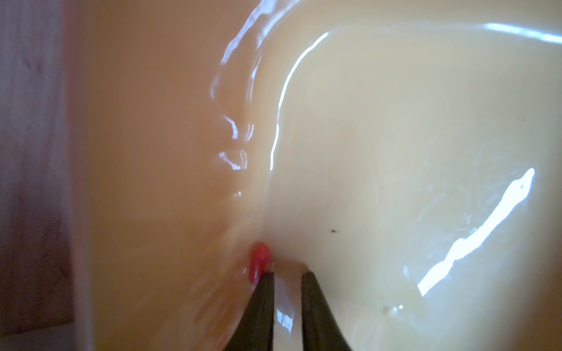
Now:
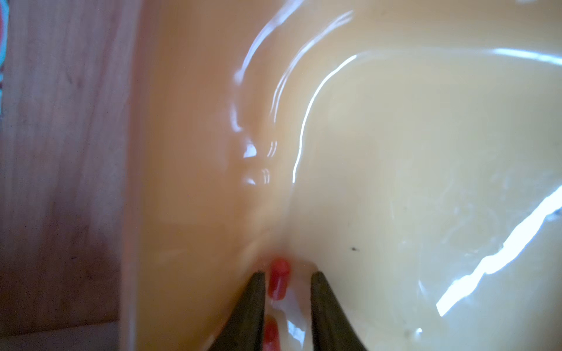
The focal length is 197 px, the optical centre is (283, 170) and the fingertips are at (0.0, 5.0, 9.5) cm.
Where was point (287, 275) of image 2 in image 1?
[266, 259]
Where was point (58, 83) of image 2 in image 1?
[15, 67]
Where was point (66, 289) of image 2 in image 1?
[39, 289]
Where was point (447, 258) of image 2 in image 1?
[418, 234]
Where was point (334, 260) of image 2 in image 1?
[314, 243]
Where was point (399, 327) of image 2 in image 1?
[377, 304]
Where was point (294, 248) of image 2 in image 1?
[275, 233]
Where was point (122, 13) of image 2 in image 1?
out of view
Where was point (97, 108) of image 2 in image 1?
[60, 94]
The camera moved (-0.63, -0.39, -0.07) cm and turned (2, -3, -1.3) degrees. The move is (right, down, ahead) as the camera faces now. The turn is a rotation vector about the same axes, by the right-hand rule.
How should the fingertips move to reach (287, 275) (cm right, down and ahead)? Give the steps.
Same point in image 1: (266, 259)
Lens distortion: small
Without the rotation = (266, 259) rotated by (-2, 3, 1.3) degrees = (274, 267)
Shift in x = 274 - 287 = -13 px
Pixels from centre = 274 - 283 = -9 px
Depth = (focal length * move right - pixels from centre * move ahead) / shift = (197 * (-0.63) - (-9) * (-0.07)) / (-13) = (-124.11 - 0.63) / (-13) = -124.74 / (-13) = 9.6 cm
Right of the camera ≈ 0.2 cm
Down from the camera ≈ 4.8 cm
From the fingertips = (right, down, depth) - fingertips = (0.2, 4.8, 9.6) - (0.0, 5.0, 9.5) = (0.2, -0.2, 0.1) cm
If I closed now, would that point be between the fingertips? yes
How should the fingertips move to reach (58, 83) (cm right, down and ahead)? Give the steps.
Same point in image 1: (15, 67)
Lens distortion: small
Without the rotation = (15, 67) rotated by (-2, 3, 1.3) degrees = (49, 76)
Shift in x = 49 - 58 = -9 px, too small to triangulate
Depth ≈ 14.3 cm
Right of the camera ≈ -16.4 cm
Down from the camera ≈ -5.9 cm
From the fingertips = (right, down, depth) - fingertips = (-16.4, -5.9, 14.3) - (0.0, 5.0, 9.5) = (-16.4, -10.9, 4.8) cm
If I closed now, would that point be between the fingertips? no
